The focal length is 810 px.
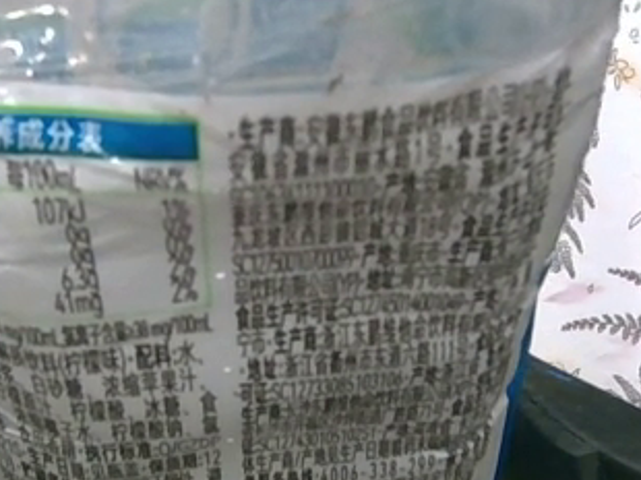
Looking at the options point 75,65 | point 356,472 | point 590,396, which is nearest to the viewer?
point 75,65

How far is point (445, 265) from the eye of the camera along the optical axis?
0.062m

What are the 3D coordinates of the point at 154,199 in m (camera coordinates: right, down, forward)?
(-0.011, -0.003, 0.053)

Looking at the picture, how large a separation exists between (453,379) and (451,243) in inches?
0.59

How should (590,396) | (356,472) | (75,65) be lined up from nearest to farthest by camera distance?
(75,65) < (356,472) < (590,396)

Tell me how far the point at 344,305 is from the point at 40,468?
0.033m

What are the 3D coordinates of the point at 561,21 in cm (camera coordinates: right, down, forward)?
(1.6, -1.4, 5.4)

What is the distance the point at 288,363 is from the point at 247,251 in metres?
0.012

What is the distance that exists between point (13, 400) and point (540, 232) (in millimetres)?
45

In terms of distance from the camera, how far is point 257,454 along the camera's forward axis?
71 mm

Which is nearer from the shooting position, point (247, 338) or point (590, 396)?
point (247, 338)

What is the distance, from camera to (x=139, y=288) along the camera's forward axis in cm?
5.8

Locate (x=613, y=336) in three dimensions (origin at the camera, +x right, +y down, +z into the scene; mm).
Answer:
(96, 31, 276)

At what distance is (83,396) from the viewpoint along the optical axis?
0.064 meters

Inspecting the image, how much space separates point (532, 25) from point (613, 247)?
0.253m

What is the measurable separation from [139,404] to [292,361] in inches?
0.51

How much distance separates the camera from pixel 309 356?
0.065m

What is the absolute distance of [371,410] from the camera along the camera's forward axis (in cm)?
7.0

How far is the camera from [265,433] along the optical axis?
2.73 inches

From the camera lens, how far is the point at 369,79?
0.168ft

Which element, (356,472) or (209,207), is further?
(356,472)

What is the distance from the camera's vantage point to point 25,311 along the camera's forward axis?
59 mm
